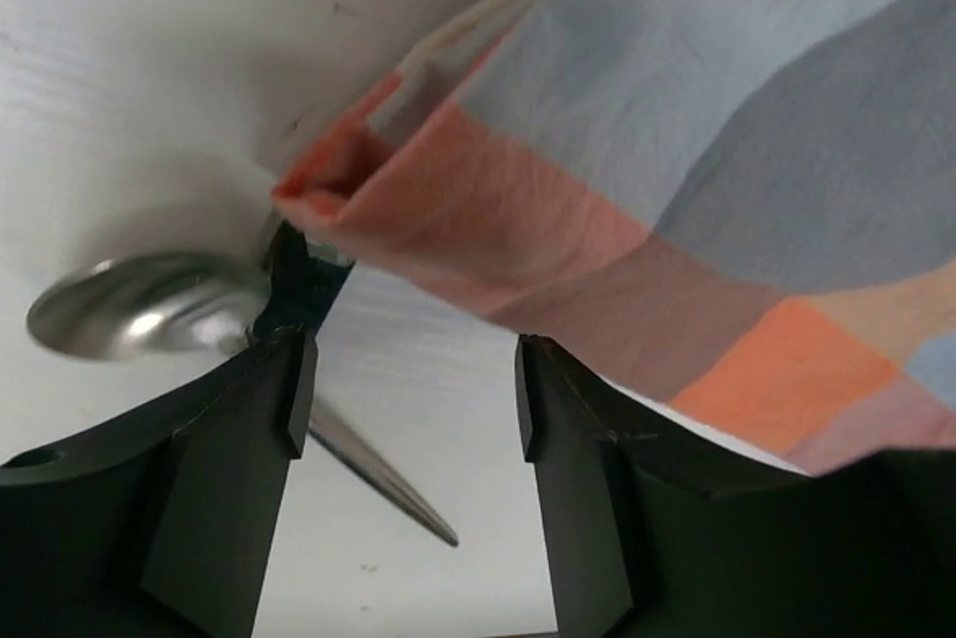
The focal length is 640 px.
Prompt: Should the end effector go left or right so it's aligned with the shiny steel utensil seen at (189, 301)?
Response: left

